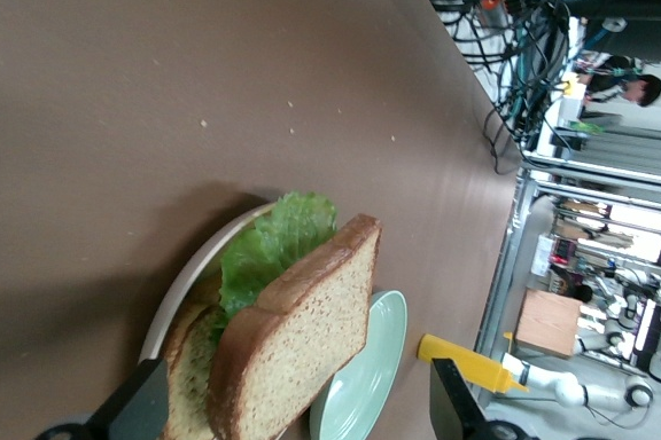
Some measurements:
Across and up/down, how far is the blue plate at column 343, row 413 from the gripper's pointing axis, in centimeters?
3 centimeters to the right and 21 centimeters down.
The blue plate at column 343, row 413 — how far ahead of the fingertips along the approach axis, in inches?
About 13 inches.
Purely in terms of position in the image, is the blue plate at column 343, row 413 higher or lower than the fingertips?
Lower.
